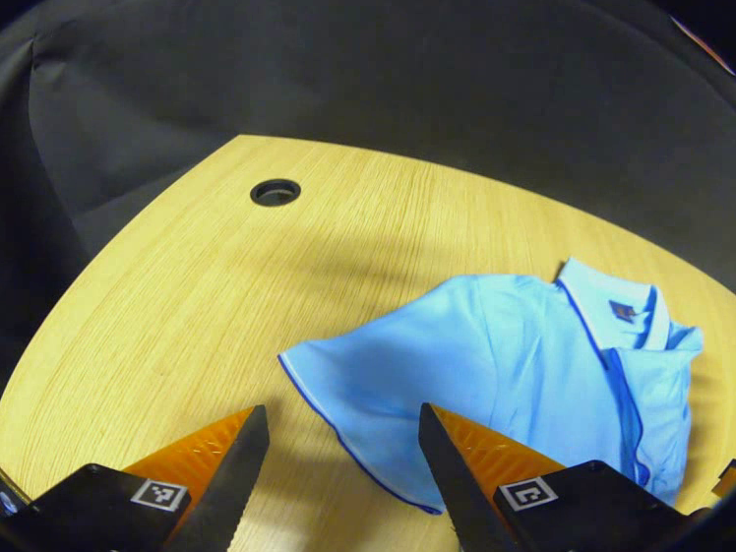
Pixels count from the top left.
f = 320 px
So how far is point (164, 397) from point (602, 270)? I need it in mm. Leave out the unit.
405
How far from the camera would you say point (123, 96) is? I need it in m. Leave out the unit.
0.235
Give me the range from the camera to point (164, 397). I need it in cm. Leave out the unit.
15.3
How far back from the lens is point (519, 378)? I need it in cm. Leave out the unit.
18.4
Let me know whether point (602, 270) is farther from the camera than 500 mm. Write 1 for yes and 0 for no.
0
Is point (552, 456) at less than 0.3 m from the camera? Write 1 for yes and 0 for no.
1
